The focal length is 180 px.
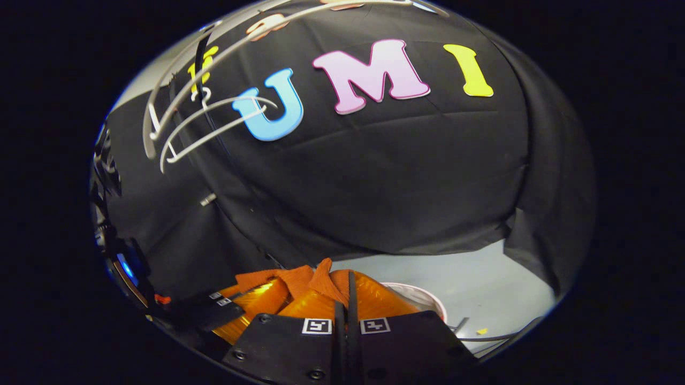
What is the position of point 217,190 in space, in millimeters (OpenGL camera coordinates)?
(-752, 45, -812)

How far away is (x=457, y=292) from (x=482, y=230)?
0.401 metres

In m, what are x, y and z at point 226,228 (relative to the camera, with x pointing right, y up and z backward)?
(-0.807, -0.248, -0.960)

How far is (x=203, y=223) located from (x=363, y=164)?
46.39 inches

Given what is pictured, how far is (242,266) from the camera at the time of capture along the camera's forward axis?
3.690 feet

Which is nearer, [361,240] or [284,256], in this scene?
[361,240]

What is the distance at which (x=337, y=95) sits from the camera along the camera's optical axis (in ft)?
1.530

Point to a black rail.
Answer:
[199, 56]

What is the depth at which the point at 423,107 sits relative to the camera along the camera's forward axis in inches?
17.45

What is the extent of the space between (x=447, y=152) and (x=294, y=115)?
568mm

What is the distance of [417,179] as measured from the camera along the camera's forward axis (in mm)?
606

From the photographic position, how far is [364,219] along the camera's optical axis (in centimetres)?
76.1

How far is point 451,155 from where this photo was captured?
0.523 meters

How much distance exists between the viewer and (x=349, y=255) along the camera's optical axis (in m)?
1.008

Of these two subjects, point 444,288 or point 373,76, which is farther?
point 444,288

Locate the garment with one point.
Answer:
(299, 275)

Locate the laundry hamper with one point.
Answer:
[428, 297]

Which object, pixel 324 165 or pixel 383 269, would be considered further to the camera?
pixel 383 269

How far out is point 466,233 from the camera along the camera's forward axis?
72.9 cm

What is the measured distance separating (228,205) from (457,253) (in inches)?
53.74
